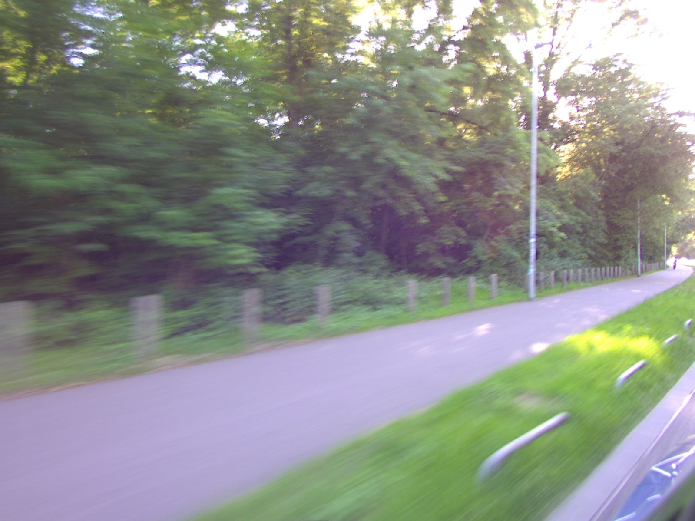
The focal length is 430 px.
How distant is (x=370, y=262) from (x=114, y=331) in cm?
1029

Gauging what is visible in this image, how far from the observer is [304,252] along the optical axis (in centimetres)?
1353

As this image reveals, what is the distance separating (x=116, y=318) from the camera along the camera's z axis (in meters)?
6.26

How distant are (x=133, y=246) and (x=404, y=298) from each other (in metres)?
6.78

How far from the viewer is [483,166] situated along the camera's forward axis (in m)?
18.3

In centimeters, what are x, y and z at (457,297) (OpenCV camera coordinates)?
(339, 110, 1371)

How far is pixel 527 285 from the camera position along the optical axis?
17.1 metres

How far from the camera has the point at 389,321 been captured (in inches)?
371

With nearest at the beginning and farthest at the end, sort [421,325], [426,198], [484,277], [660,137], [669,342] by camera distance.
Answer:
[669,342] → [421,325] → [426,198] → [484,277] → [660,137]

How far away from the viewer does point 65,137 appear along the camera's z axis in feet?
24.2

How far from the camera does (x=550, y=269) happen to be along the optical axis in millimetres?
21922

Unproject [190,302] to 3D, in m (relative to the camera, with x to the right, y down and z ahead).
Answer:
(-3.01, 0.78, 8.06)

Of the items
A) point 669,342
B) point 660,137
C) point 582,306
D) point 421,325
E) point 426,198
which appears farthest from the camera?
point 660,137

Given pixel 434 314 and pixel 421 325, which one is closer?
pixel 421 325

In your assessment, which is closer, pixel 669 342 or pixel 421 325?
pixel 669 342

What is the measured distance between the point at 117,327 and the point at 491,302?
10405 millimetres

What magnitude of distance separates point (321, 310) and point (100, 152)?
5.10 m

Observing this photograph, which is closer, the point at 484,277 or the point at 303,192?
the point at 303,192

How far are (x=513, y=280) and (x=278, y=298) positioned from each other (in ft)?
43.5

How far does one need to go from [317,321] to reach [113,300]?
3.75 metres

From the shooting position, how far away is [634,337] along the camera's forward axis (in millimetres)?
7507

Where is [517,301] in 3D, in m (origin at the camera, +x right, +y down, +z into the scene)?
(5.64, 1.30, 14.78)

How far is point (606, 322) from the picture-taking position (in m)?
9.37
